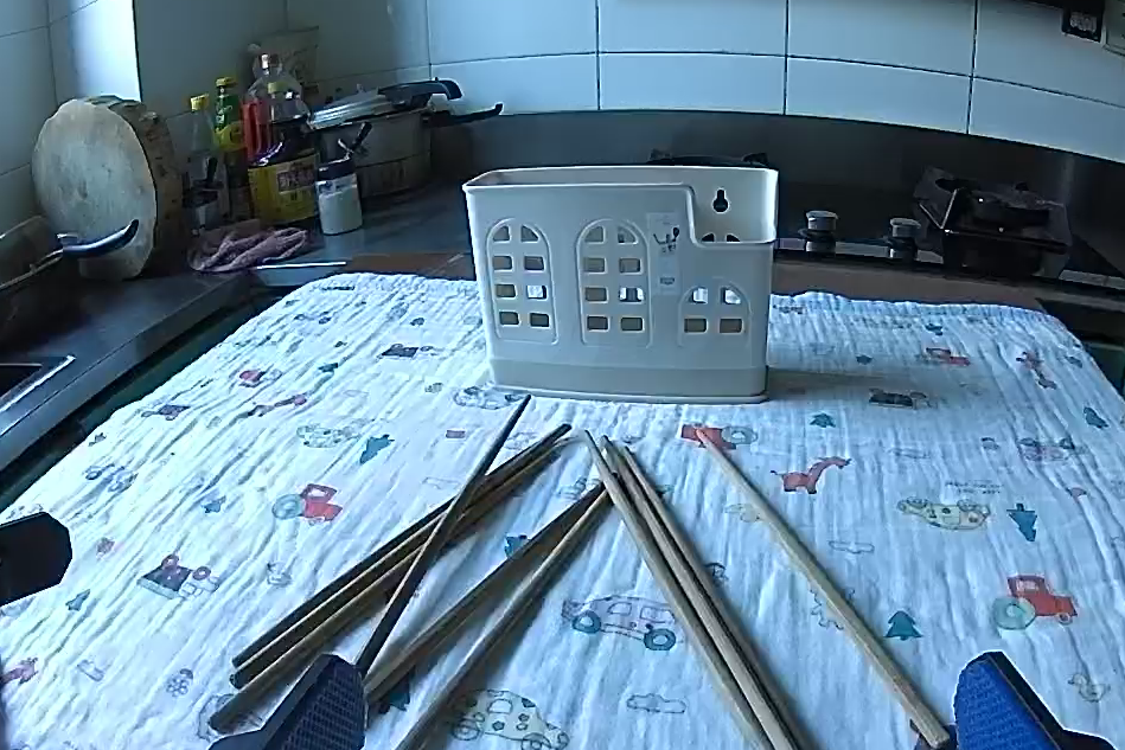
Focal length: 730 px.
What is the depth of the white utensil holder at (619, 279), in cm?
46.8
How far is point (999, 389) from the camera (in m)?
0.495
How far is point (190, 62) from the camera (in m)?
0.930
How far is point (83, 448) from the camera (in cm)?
43.8
